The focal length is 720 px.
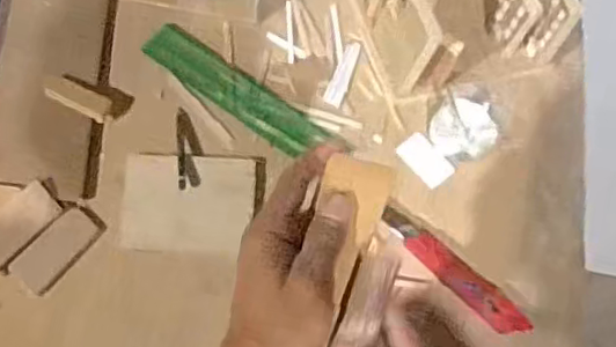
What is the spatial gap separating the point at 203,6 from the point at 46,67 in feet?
0.61

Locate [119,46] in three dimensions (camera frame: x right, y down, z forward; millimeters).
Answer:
(-202, -136, 749)

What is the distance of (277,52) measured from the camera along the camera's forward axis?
2.555 feet

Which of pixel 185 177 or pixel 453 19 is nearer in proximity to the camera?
pixel 185 177

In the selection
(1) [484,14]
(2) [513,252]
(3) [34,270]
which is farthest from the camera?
(1) [484,14]

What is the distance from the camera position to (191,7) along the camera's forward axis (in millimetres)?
784

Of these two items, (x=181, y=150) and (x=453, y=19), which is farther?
(x=453, y=19)

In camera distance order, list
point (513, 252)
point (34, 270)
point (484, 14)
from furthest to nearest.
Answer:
point (484, 14) > point (513, 252) > point (34, 270)

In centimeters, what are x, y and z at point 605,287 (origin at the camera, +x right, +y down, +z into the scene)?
(55.9, 22.0, 148.4)

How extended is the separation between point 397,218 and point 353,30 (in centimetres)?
22.0

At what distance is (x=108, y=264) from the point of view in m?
0.67

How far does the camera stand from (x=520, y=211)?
756 mm

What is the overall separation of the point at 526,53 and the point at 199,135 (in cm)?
35.2

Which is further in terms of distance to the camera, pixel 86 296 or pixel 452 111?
pixel 452 111

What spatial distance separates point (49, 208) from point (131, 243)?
8.7 cm

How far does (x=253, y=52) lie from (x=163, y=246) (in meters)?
0.24

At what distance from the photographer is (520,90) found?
786mm

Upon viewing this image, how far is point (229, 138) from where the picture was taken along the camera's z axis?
734 mm

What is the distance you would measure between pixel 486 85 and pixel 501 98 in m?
0.02

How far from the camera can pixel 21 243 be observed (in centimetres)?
64.9

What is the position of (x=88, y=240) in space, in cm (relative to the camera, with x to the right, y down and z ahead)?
(-21.3, 6.5, 67.0)

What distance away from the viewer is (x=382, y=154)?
76.2 cm

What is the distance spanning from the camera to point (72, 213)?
2.205 ft
